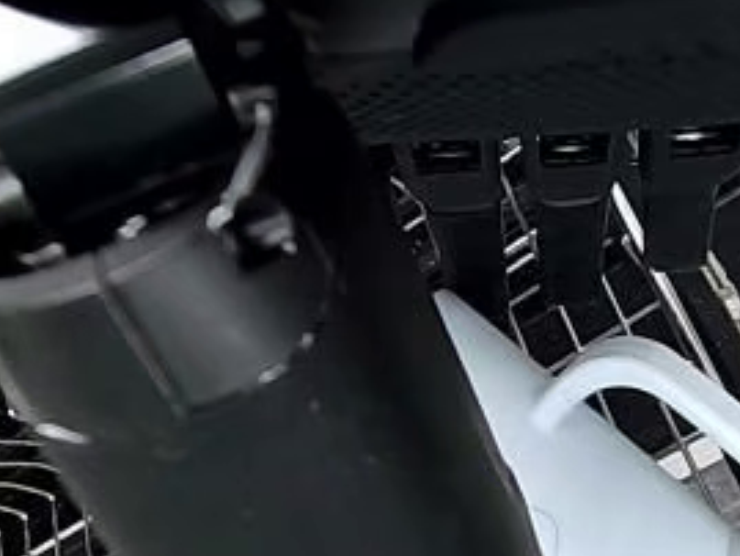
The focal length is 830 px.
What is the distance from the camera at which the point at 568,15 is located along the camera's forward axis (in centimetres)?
6.0

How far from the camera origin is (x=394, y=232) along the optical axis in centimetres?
6.4

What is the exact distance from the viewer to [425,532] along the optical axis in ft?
0.204

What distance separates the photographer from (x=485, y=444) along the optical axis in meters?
0.069

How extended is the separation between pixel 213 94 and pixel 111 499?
1.11 inches

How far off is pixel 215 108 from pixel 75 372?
0.72 inches

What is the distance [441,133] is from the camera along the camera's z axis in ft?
0.303

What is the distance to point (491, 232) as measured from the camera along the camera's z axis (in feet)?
0.572

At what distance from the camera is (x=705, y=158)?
13.4 centimetres

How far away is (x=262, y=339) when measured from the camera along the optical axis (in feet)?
0.178

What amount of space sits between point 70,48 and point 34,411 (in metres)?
0.023

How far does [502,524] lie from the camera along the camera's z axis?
0.223 feet

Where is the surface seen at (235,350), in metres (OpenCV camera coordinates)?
(-0.008, 0.005, 0.054)

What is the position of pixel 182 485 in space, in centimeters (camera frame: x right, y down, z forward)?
(-1.3, 1.4, 5.8)

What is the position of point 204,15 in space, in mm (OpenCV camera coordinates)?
(-9, -15, 56)
